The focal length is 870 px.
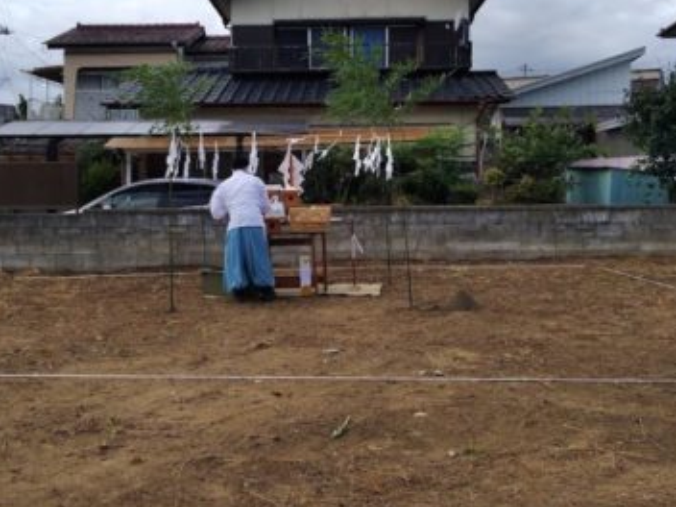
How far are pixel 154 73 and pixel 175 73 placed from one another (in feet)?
1.21

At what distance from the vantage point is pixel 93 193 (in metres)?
15.7

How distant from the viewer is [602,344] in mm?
6708

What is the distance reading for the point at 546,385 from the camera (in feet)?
17.7

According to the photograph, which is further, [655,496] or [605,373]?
[605,373]

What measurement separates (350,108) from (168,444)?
36.9 feet

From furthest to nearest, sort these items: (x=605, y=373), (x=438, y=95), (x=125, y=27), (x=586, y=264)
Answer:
(x=125, y=27) → (x=438, y=95) → (x=586, y=264) → (x=605, y=373)

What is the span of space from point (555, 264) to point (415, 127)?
5219 mm

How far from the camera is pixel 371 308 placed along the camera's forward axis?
27.9 feet

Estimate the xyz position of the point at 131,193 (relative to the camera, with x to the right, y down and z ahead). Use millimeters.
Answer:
(-3168, -928, 13236)

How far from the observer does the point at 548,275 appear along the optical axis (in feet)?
35.4

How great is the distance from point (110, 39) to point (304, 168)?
1592 cm

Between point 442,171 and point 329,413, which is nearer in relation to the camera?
point 329,413

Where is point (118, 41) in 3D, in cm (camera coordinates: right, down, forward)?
(-688, -664, 2664)

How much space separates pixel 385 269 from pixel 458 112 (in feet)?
27.7

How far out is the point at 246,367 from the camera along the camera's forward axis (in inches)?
237

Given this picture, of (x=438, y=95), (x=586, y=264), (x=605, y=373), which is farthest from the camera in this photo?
(x=438, y=95)

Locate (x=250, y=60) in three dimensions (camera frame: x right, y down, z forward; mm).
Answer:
(-2078, -4593, 20445)

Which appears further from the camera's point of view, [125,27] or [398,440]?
[125,27]

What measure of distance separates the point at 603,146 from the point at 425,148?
10507 mm

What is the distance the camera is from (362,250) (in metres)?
12.0

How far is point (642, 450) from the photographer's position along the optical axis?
4.21m

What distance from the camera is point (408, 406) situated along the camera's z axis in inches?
194
